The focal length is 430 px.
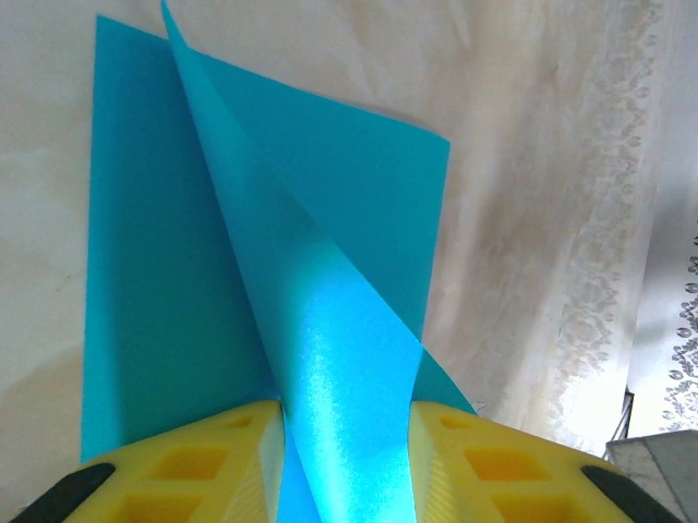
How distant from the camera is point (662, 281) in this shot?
1.790ft

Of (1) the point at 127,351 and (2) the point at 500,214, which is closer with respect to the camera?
(1) the point at 127,351

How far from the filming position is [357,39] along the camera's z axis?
0.328ft

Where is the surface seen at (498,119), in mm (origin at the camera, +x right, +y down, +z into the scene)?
(59, -55, 159)

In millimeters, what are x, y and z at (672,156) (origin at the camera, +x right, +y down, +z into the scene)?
(403, -133, 518)

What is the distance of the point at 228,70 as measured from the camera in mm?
77

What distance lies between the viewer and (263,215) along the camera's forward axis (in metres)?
0.075

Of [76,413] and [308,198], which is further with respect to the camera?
[308,198]

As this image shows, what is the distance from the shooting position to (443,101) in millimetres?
131

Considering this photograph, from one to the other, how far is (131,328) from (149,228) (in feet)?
0.055

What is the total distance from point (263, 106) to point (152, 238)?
33 mm

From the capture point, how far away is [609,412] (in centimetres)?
47.0

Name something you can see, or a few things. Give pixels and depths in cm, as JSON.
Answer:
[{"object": "paper", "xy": [327, 218], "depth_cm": 9.7}]

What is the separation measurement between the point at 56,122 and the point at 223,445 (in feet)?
0.182

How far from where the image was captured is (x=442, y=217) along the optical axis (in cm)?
14.1

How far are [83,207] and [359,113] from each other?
0.208ft

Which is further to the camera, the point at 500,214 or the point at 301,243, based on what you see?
the point at 500,214

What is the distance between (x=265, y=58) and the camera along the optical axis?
0.271ft
